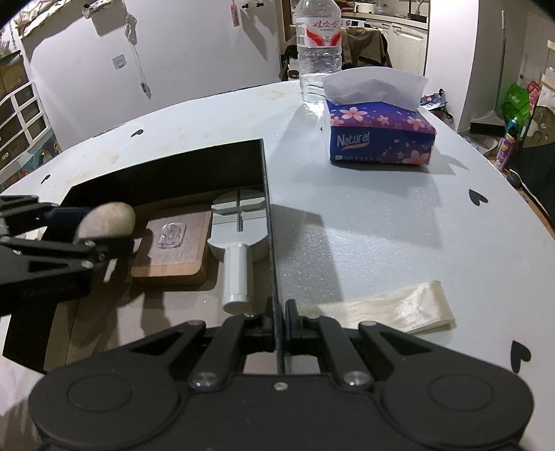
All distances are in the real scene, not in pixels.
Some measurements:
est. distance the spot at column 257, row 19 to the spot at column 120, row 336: 108 cm
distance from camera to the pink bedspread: no pink bedspread visible
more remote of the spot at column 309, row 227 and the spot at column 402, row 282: the spot at column 309, row 227
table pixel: column 364, row 226
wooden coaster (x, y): column 173, row 246
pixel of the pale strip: column 382, row 309
